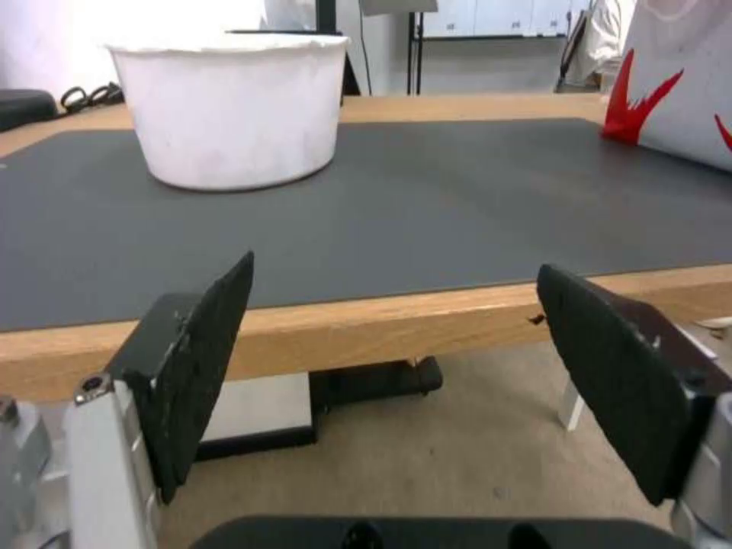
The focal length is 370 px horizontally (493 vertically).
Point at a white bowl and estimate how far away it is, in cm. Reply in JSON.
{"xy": [235, 111], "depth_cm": 30.3}
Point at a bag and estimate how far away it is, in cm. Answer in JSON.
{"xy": [669, 105], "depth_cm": 41.8}
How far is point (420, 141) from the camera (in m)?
0.484
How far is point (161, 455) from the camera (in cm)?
8.5
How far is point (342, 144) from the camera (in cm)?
46.5
